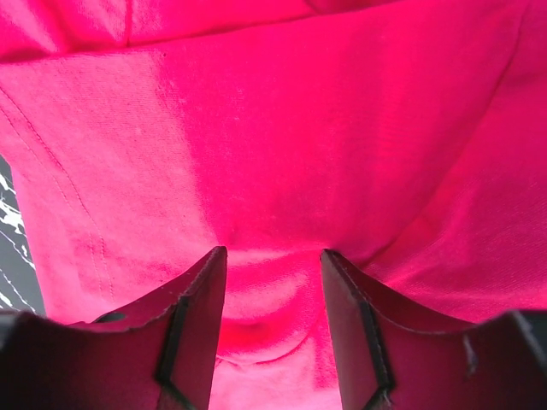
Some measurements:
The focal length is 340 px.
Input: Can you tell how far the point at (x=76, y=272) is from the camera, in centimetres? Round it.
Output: ~20 cm
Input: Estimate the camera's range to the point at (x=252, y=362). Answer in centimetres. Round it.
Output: ~19 cm
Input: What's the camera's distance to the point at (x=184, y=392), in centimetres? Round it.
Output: ~8 cm
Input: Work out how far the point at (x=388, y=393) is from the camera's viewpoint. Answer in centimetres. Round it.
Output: ~7 cm
